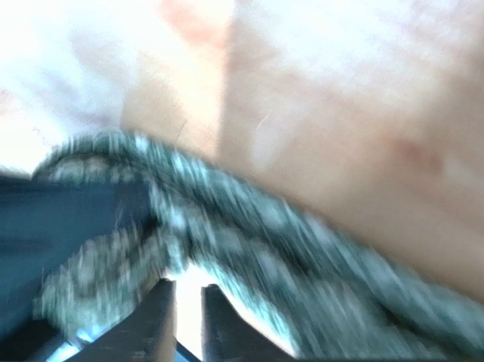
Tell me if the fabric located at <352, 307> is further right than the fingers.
Yes.
